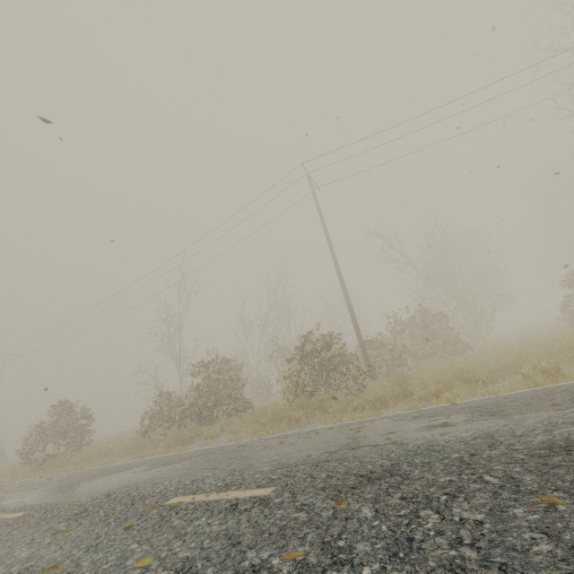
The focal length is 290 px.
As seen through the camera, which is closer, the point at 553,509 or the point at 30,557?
the point at 553,509

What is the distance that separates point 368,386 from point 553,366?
18.3ft

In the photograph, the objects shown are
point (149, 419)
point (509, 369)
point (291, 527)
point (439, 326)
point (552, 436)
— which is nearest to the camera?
point (291, 527)

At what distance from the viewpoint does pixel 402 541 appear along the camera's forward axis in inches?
66.3

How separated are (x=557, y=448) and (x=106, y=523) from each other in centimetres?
460

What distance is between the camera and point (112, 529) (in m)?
3.07

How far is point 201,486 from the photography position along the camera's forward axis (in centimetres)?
379

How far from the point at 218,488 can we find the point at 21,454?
1787 centimetres

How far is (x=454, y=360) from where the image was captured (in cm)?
1371

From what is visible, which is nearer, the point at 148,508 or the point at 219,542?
the point at 219,542

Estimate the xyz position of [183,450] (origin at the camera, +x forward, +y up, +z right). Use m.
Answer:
(8.83, -5.03, -3.19)

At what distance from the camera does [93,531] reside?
3.17 meters

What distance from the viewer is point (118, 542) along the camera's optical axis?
2713 mm

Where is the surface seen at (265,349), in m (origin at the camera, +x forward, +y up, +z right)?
(22.64, -4.92, -1.73)

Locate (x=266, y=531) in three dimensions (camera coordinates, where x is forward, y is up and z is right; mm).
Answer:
(2197, -1871, -154)

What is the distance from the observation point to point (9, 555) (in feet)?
10.2

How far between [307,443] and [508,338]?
760 inches

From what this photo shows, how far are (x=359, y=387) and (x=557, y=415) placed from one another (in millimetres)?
7224

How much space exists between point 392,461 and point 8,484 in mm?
14859

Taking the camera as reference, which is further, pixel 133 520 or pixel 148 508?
pixel 148 508

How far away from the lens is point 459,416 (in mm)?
4098

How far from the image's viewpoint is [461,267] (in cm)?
3391

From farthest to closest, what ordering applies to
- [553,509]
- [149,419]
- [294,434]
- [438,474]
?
[149,419] → [294,434] → [438,474] → [553,509]
